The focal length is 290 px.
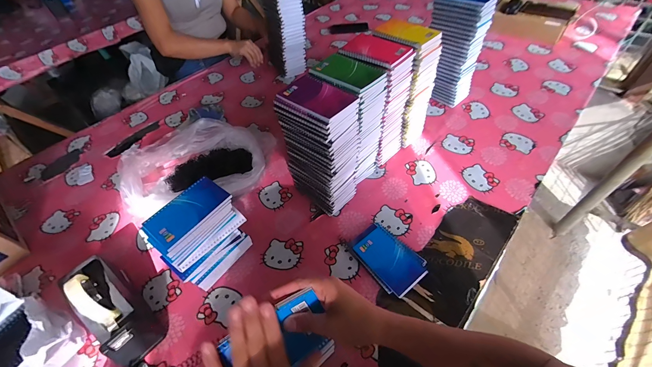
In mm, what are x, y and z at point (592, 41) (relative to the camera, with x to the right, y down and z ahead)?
(1051, -559, 1123)

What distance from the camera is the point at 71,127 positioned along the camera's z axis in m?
2.167

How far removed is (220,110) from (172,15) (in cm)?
43.8

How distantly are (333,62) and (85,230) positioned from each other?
740mm

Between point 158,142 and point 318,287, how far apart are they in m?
0.658

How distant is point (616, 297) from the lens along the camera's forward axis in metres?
1.408

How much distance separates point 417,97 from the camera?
0.698m

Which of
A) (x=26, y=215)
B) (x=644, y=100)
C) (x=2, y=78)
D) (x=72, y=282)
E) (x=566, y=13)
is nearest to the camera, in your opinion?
(x=72, y=282)

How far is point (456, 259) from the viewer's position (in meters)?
0.594

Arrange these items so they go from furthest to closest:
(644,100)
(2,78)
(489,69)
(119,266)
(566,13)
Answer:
(644,100), (2,78), (566,13), (489,69), (119,266)

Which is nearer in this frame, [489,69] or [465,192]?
[465,192]

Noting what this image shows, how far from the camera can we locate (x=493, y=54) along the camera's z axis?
3.538 feet

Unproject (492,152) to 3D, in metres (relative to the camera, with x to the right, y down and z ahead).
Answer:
(0.451, -0.083, 0.770)

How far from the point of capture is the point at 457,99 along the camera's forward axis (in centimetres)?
89.4

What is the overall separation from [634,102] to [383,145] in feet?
6.070

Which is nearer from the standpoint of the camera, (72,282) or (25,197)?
(72,282)

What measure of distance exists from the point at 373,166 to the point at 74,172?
2.937ft

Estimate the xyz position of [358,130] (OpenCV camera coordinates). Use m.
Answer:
(0.064, -0.105, 0.568)

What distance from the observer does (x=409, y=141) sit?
806 millimetres

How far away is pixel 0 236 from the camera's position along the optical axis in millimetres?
639

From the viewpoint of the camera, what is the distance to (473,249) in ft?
1.986

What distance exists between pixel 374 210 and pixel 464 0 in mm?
567
